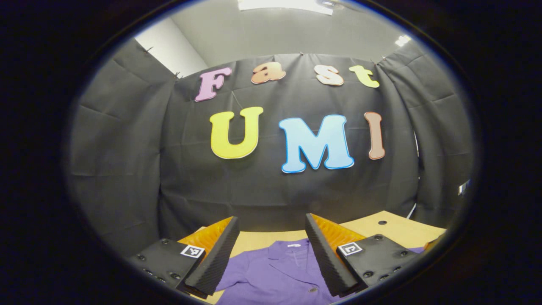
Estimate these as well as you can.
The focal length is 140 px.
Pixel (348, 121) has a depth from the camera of 60.7 cm.
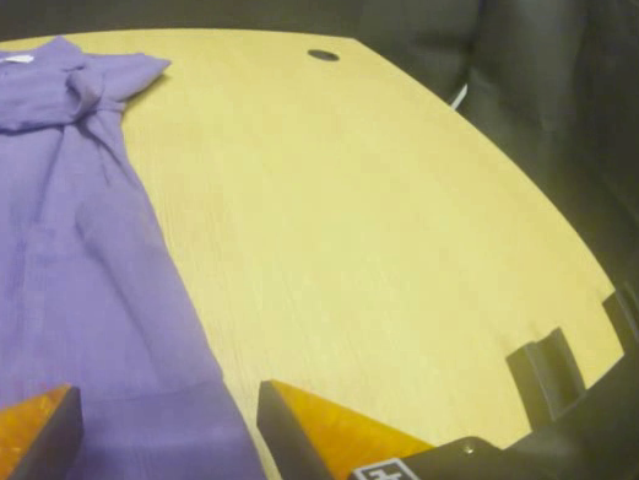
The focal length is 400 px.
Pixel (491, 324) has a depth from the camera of 27.7 cm.
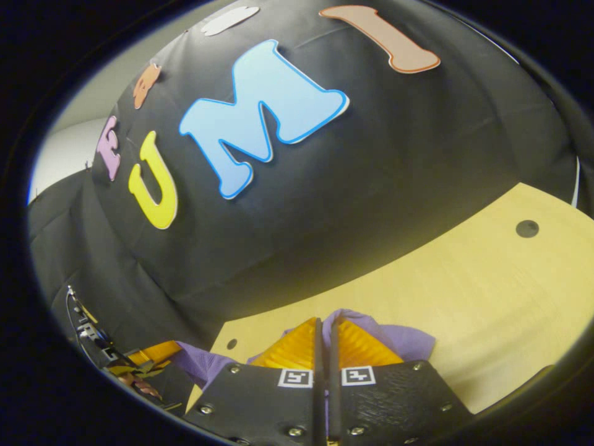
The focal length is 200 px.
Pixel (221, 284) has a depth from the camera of 57.7 cm.
